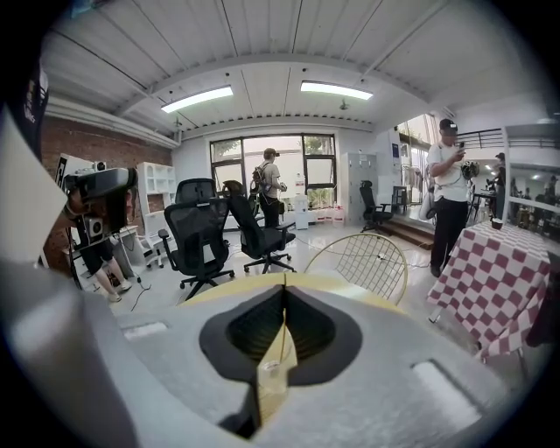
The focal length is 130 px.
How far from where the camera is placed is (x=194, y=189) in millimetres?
880

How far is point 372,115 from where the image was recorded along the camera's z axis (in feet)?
8.77

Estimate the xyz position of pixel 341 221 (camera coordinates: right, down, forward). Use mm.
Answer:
(1611, 70, 3398)

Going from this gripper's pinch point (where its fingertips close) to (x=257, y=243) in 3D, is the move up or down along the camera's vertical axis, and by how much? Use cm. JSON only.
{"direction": "down", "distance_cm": 19.8}

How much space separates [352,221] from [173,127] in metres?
5.42

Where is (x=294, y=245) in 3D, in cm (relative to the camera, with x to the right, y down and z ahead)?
(23.5, 50.1, 248.3)

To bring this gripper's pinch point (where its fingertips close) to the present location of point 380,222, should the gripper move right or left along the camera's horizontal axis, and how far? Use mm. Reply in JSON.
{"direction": "right", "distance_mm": 2185}

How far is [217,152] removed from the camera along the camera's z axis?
3524mm

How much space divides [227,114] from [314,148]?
8.443 ft

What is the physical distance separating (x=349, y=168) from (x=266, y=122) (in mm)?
2470

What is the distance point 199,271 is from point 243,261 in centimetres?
103.0

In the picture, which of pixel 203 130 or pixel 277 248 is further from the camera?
pixel 203 130

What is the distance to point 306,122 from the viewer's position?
10.071 feet

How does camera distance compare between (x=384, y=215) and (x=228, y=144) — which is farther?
(x=228, y=144)

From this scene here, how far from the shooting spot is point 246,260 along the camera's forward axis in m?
2.04

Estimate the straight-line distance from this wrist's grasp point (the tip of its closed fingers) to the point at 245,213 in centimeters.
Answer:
112.9

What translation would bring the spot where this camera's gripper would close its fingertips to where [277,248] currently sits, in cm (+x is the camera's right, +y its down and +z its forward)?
(-4.1, 27.0, 135.0)

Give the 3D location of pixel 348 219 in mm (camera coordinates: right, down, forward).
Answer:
(1776, -1, 3311)

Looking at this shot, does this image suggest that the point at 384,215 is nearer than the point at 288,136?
Yes

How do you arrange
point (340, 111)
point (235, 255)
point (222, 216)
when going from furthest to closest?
point (340, 111), point (235, 255), point (222, 216)

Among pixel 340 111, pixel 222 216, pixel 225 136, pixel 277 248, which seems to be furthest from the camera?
pixel 225 136

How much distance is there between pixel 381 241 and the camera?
7.335ft

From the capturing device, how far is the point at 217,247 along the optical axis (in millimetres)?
1176

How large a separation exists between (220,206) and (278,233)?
0.80 m

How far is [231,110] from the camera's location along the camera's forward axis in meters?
2.50

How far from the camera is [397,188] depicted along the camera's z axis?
11.390 feet

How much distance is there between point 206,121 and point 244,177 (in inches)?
73.62
